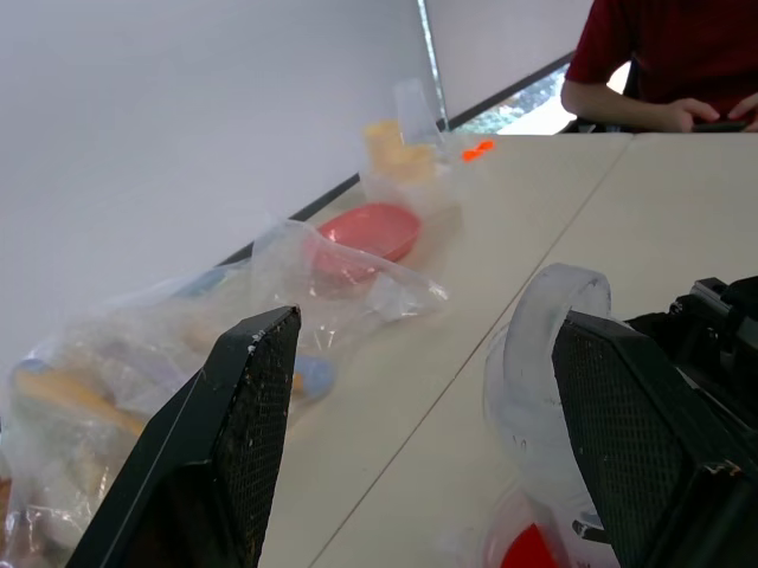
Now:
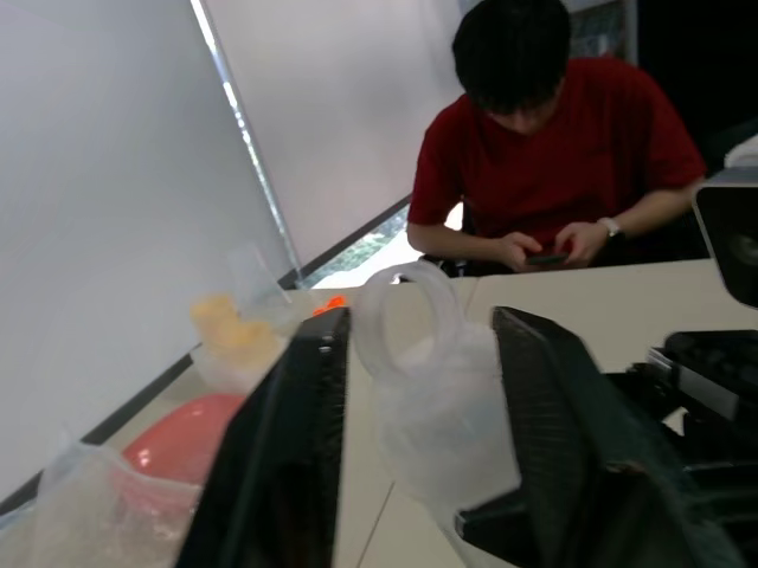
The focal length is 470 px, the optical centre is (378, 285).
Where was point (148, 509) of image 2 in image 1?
[338, 266]
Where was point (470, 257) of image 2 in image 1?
[628, 123]
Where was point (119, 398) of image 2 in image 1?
[292, 208]
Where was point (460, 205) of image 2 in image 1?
[627, 64]
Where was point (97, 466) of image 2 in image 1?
[300, 235]
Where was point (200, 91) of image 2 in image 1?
out of view
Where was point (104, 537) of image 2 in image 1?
[306, 281]
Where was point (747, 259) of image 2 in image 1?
out of view
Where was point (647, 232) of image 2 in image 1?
out of view
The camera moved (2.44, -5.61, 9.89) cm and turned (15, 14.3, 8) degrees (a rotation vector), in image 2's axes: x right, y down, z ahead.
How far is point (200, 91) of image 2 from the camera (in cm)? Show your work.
Same point in image 1: out of view, so can't triangulate
Depth by eye: about 90.6 cm
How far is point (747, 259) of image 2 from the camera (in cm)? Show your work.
Same point in image 1: out of view, so can't triangulate
Depth by eye: about 12.4 cm
